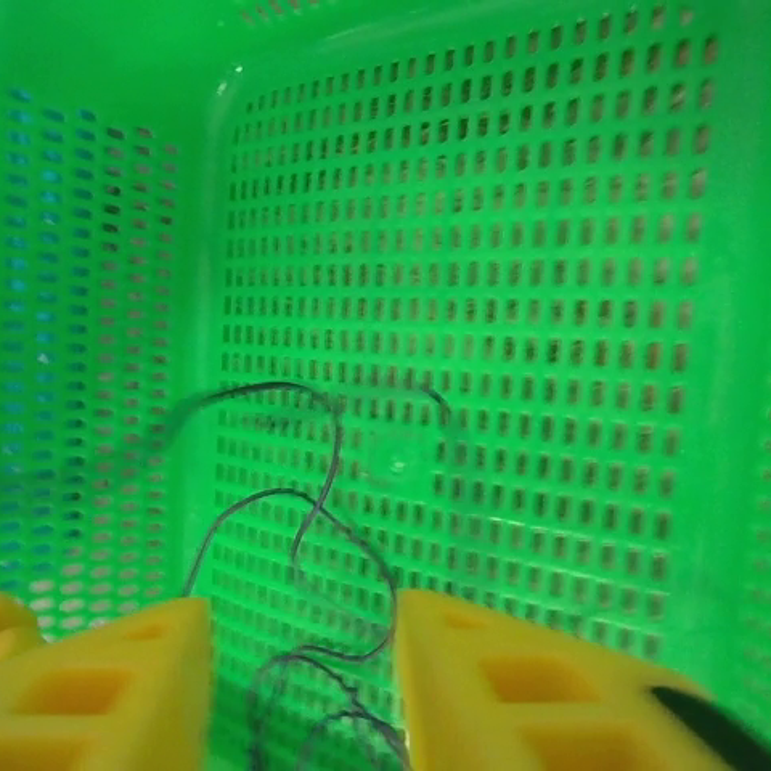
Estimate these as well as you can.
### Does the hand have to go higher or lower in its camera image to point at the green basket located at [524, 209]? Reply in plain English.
Looks like up.

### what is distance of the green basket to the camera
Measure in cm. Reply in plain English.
Roughly 19.1 cm from the viewpoint.

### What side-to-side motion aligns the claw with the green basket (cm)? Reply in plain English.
Estimate: 6.9 cm right.

